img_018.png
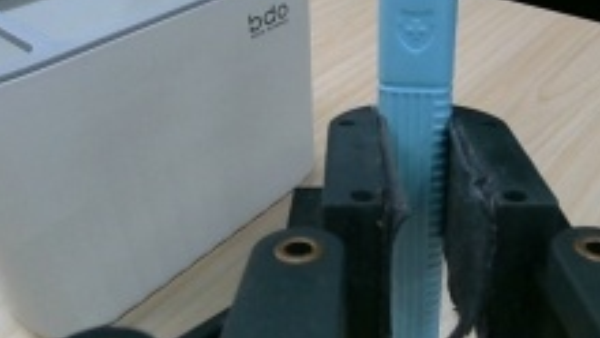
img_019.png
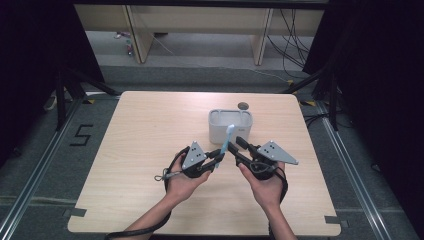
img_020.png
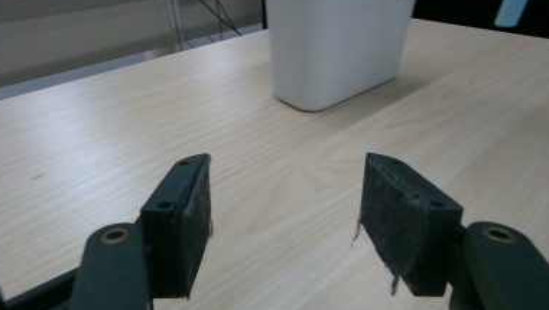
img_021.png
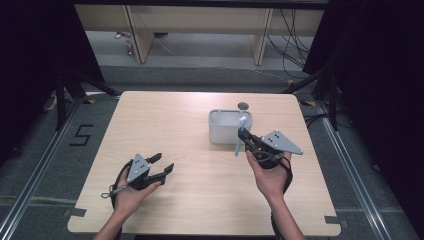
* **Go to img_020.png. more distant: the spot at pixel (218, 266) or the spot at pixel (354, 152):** The spot at pixel (354, 152)
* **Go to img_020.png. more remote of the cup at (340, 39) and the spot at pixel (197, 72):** The spot at pixel (197, 72)
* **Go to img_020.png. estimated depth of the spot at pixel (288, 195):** 209 mm
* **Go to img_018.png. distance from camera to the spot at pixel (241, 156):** 251 mm
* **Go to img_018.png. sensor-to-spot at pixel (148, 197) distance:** 223 mm
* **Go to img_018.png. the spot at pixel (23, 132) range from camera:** 179 mm
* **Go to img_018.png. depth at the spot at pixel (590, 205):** 268 mm
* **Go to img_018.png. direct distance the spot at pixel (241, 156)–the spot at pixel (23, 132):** 91 mm
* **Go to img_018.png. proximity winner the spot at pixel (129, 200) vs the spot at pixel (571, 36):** The spot at pixel (129, 200)
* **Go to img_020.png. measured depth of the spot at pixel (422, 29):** 504 mm
